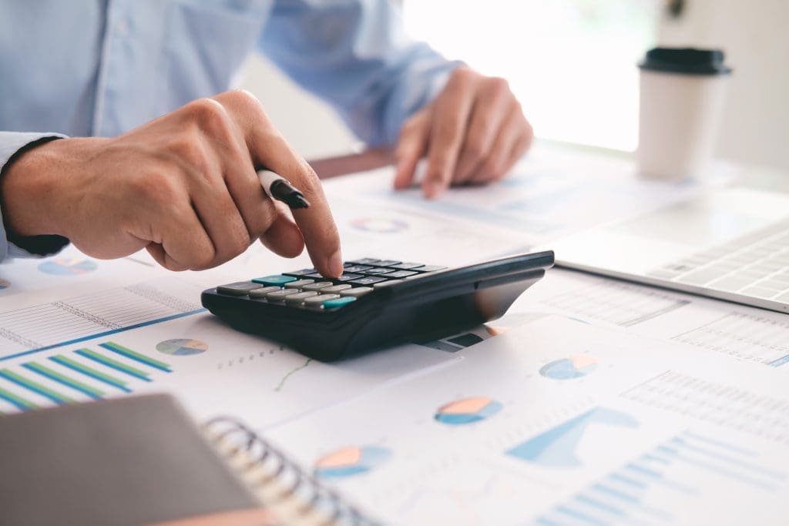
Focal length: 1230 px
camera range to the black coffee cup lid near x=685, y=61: 43.4in.
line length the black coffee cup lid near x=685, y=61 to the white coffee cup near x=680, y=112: 1.8in.
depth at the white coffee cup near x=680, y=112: 43.9in.
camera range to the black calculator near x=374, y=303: 27.1in.
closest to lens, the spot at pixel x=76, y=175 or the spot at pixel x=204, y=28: The spot at pixel x=76, y=175.
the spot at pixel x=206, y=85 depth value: 52.2in.
